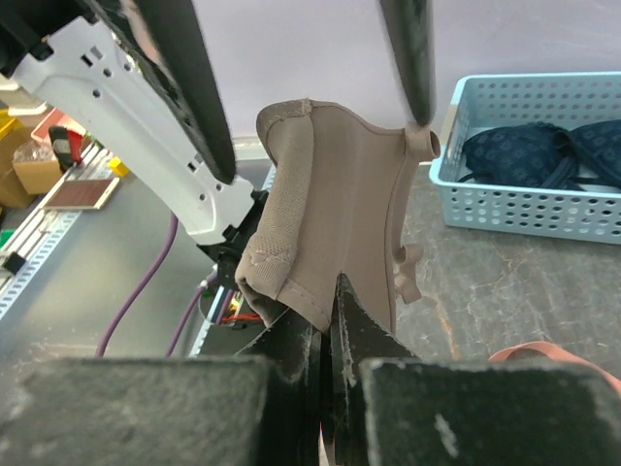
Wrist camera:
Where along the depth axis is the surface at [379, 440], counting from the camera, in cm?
It's about 3.1 cm away.
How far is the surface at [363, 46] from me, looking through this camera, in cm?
57.5 cm from the camera.
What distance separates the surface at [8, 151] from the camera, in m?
The camera is 2.548 m from the surface at [8, 151].
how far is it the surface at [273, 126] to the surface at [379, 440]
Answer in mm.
Around 114 mm, point to point.
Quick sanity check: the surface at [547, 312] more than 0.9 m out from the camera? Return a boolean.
false
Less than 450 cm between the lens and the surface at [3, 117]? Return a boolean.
true
